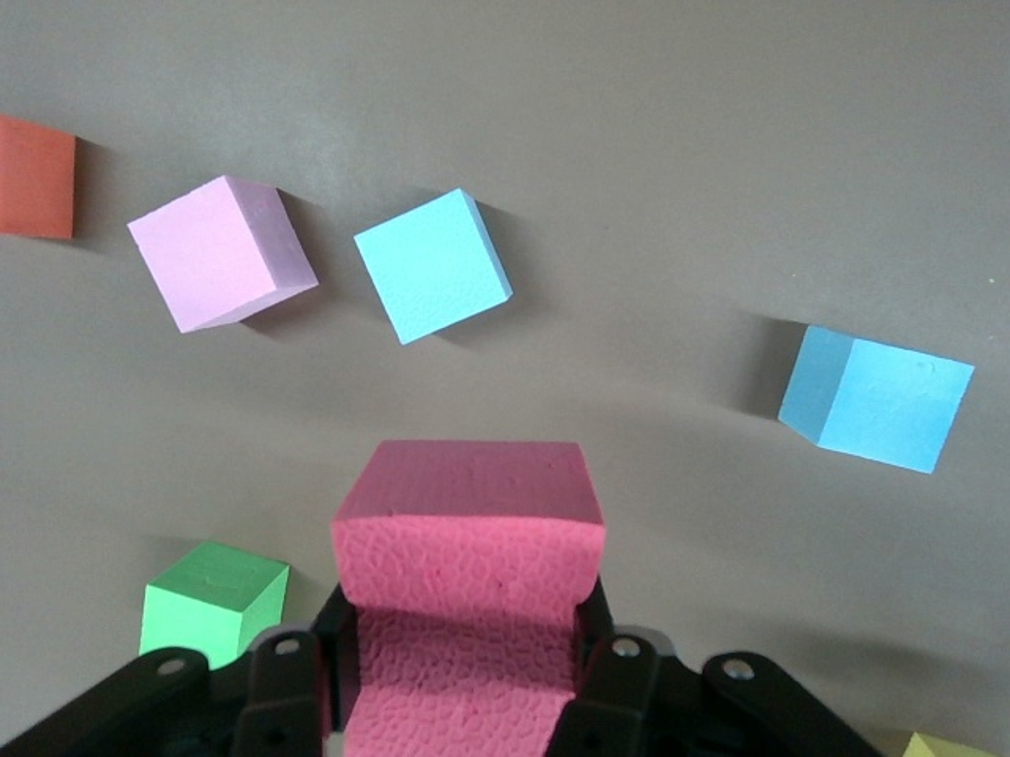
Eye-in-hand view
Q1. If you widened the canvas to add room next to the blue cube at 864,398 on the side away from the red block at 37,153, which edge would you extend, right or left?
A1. right

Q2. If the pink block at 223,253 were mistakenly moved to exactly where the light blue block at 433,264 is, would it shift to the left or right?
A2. right

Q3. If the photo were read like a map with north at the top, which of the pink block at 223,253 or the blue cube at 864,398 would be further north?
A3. the pink block

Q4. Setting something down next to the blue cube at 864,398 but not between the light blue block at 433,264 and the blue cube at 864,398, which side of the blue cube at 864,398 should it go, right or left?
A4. right

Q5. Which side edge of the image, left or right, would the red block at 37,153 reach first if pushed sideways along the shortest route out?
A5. left

